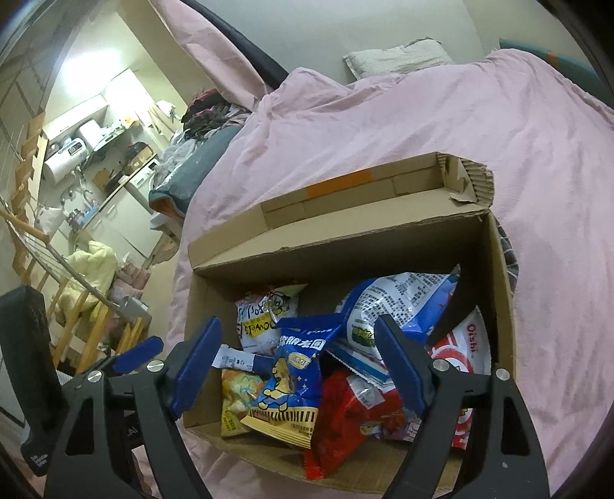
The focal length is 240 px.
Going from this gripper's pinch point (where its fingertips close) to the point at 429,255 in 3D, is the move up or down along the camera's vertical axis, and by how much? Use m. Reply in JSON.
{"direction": "up", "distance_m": 0.037}

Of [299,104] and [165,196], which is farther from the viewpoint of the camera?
[299,104]

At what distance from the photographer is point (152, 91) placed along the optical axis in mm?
2066

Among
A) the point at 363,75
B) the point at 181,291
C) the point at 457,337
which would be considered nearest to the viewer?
the point at 457,337

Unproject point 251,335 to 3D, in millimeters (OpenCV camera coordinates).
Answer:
(-47, 82, 230)

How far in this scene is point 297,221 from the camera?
1.197ft

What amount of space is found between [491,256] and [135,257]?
104.92 inches

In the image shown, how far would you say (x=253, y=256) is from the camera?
20.3 cm

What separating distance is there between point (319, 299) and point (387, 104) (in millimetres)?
704

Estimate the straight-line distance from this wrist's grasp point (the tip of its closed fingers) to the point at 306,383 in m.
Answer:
0.054

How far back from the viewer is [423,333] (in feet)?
0.452

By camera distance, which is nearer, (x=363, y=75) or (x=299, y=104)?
(x=299, y=104)

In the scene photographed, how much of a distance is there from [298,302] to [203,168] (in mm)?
465

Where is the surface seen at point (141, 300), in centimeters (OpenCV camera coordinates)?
(-142.8, 40.8, 179.2)

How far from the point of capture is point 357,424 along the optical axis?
0.424ft

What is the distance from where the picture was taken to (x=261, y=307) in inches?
9.22

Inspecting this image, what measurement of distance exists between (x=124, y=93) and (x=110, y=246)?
78.84 inches

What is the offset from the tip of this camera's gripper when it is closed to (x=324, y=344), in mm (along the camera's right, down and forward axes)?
(18, 27, 30)

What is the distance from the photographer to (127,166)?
6.948 ft

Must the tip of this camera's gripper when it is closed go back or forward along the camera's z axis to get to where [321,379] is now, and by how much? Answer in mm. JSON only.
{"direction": "forward", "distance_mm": 22}

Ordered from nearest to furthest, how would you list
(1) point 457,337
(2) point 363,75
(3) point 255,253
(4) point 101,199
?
(1) point 457,337 → (3) point 255,253 → (2) point 363,75 → (4) point 101,199

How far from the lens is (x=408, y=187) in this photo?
0.930ft

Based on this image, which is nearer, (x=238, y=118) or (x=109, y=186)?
(x=238, y=118)

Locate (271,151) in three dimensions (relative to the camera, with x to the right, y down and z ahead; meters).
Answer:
(-0.074, -0.292, 0.614)

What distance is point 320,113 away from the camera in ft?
2.396

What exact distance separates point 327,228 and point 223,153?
54.2 cm

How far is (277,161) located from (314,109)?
331mm
